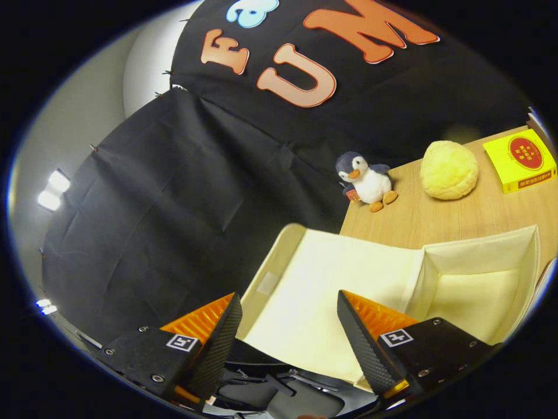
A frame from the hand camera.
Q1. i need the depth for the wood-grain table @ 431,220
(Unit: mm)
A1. 378 mm

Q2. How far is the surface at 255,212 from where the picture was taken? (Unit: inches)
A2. 37.5 in

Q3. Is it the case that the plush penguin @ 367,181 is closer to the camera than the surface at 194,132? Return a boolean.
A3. True

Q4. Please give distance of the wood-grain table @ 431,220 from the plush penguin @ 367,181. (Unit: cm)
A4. 24.2 cm

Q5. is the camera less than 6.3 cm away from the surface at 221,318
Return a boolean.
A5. False

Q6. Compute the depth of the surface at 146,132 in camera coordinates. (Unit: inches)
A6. 31.2 in

